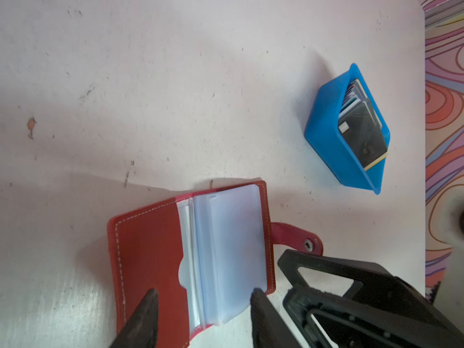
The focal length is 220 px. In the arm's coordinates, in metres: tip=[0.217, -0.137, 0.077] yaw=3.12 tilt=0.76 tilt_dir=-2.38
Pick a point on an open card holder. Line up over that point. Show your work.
Open card holder: at (148, 244)
Spot straight below the gripper: (155, 268)
Gap right in the picture ≈ -0.004 m
Gap up in the picture ≈ 0.015 m
Picture right, in the arm's axes = (cos(yaw), sin(yaw)) = (cos(3.12), sin(3.12)) = (-1.000, 0.022)
Picture up, in the arm's axes = (-sin(yaw), cos(yaw)) = (-0.022, -1.000)
Move = gap right × picture right + gap up × picture up = -0.004 × (-1.000, 0.022) + 0.015 × (-0.022, -1.000) = (0.004, -0.015) m
New position = tip + move = (0.217, -0.137) + (0.004, -0.015) = (0.221, -0.152) m
Length of the move = √(0.004² + (-0.015)²) = 0.016 m
Lined up already (within 0.02 m)? 0.016 < 0.02, so yes
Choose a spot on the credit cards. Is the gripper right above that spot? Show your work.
Credit cards: at (363, 133)
Spot straight below the gripper: (155, 268)
Gap right in the picture ≈ 0.234 m
Gap up in the picture ≈ 0.106 m
Picture right, in the arm's axes = (cos(yaw), sin(yaw)) = (cos(3.12), sin(3.12)) = (-1.000, 0.022)
Picture up, in the arm's axes = (-sin(yaw), cos(yaw)) = (-0.022, -1.000)
Move = gap right × picture right + gap up × picture up = 0.234 × (-1.000, 0.022) + 0.106 × (-0.022, -1.000) = (-0.236, -0.101) m
New position = tip + move = (0.217, -0.137) + (-0.236, -0.101) = (-0.019, -0.238) m
Length of the move = √((-0.236)² + (-0.101)²) = 0.257 m
Lined up (within 0.02 m)? 0.257 ≥ 0.02, so no
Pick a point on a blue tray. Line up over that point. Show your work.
Blue tray: at (326, 130)
Spot straight below the gripper: (155, 268)
Gap right in the picture ≈ 0.180 m
Gap up in the picture ≈ 0.105 m
Picture right, in the arm's axes = (cos(yaw), sin(yaw)) = (cos(3.12), sin(3.12)) = (-1.000, 0.022)
Picture up, in the arm's axes = (-sin(yaw), cos(yaw)) = (-0.022, -1.000)
Move = gap right × picture right + gap up × picture up = 0.180 × (-1.000, 0.022) + 0.105 × (-0.022, -1.000) = (-0.182, -0.101) m
New position = tip + move = (0.217, -0.137) + (-0.182, -0.101) = (0.035, -0.238) m
Length of the move = √((-0.182)² + (-0.101)²) = 0.208 m
Lined up already (within 0.02 m)? 0.208 ≥ 0.02, so no
